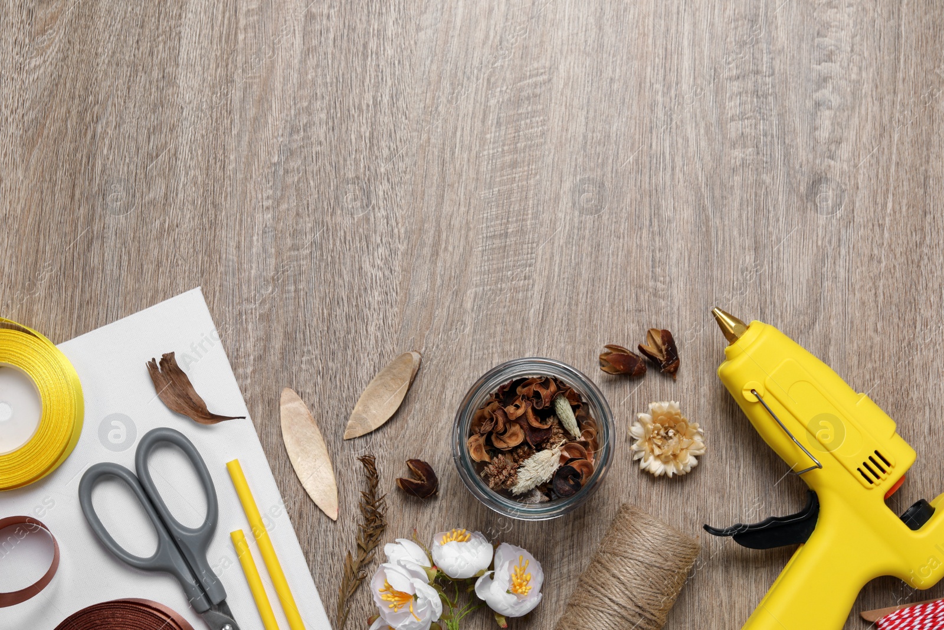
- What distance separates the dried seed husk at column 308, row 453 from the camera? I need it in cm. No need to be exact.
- About 43 centimetres.
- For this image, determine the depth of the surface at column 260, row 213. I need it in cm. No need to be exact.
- I'd say 45 centimetres.
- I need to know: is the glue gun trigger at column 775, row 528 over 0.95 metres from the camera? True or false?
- false
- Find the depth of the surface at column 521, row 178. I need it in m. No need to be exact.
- The depth is 0.45 metres.
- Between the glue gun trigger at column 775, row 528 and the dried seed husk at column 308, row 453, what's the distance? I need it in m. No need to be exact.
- About 0.26 metres.
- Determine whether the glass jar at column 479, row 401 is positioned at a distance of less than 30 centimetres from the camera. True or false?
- false
